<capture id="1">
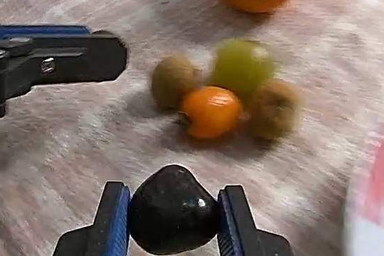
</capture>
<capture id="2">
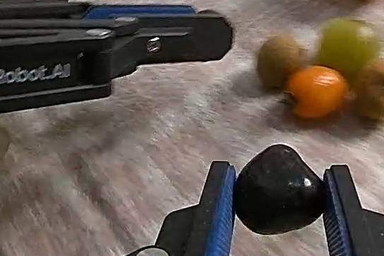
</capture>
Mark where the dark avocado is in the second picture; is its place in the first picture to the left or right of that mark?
Left.
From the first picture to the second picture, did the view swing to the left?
Yes.
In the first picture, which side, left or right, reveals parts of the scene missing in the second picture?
Right.
